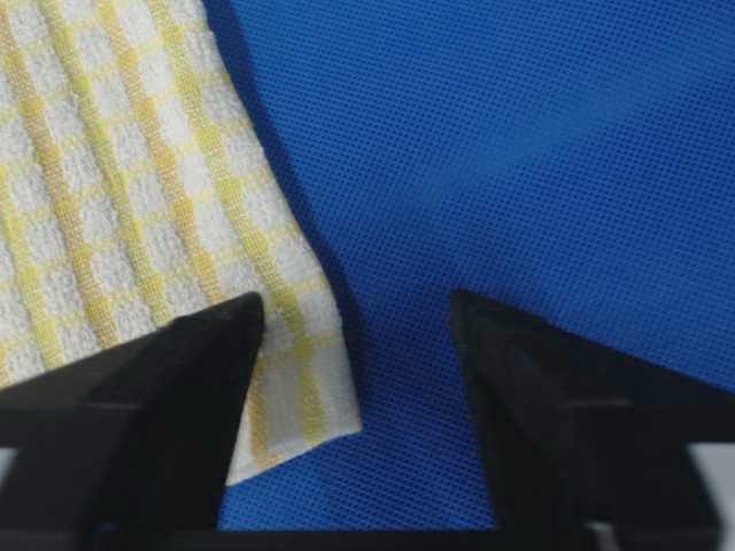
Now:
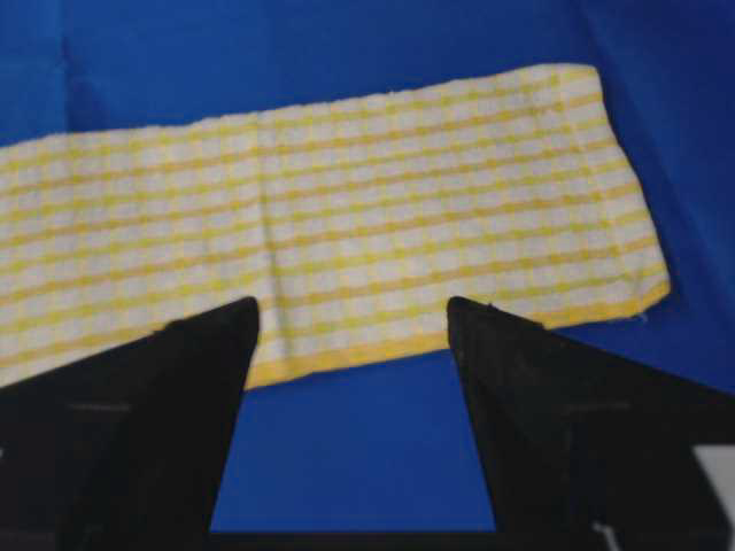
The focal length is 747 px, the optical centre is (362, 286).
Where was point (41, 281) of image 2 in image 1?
out of view
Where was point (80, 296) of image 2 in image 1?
out of view
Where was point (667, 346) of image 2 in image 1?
out of view
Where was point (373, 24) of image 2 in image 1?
out of view
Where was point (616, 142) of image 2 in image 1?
out of view
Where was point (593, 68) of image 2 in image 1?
out of view
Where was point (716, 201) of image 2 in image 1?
out of view
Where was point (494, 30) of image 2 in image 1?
out of view
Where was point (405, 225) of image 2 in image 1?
out of view
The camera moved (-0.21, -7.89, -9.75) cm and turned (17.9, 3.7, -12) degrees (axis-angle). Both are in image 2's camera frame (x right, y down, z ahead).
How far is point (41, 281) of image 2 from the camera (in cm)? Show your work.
Match in image 1: out of view, so can't triangulate
Estimated depth ≈ 32.6 cm
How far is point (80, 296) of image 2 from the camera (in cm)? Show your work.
Match in image 1: out of view, so can't triangulate
Estimated depth ≈ 32.2 cm
